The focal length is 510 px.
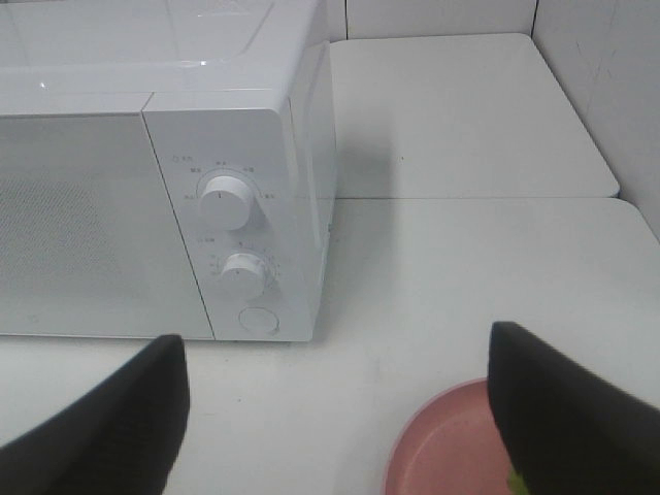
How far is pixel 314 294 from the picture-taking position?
46.1 cm

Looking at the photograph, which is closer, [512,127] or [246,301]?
[246,301]

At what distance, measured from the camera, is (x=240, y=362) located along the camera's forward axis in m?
0.47

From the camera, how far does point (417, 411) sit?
0.39 meters

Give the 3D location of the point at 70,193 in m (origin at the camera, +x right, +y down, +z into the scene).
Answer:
(-0.186, -0.025, 0.372)

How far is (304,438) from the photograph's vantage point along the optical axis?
408 millimetres

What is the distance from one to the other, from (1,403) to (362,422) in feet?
1.02

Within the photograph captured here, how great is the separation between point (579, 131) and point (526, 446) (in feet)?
2.42

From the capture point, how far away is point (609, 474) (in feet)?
0.24

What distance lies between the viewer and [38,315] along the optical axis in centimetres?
46.4

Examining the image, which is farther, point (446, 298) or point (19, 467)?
point (446, 298)

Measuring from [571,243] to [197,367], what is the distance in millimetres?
412

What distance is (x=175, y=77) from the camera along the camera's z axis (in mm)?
351

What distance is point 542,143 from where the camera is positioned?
72.2cm

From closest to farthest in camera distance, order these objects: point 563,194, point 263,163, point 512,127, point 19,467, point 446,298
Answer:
point 19,467 → point 263,163 → point 446,298 → point 563,194 → point 512,127

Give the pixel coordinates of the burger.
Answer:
[513,481]

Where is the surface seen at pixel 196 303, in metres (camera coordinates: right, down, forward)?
(-0.115, 0.064, 0.442)

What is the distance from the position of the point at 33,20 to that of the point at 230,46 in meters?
0.20
